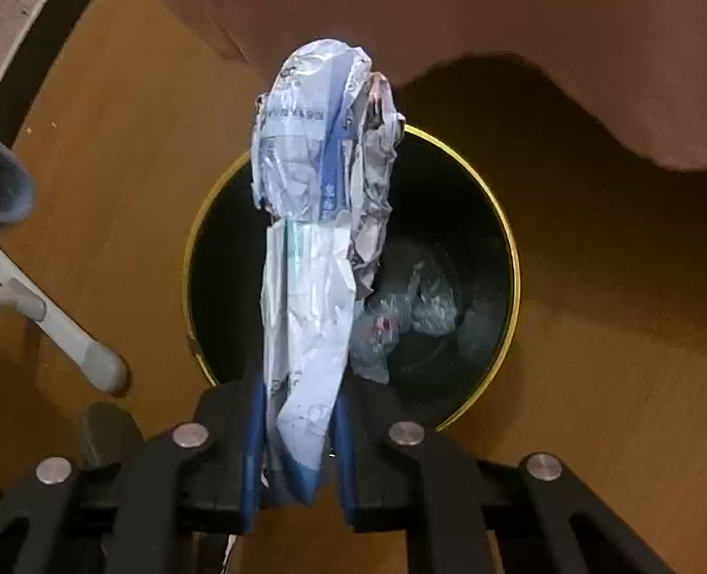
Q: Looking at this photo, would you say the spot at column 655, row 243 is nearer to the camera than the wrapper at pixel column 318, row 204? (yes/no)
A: No
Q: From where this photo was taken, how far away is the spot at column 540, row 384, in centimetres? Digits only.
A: 49.0
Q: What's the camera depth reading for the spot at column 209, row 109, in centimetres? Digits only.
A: 60.3
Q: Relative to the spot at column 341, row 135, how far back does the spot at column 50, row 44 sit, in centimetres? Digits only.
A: 57.8
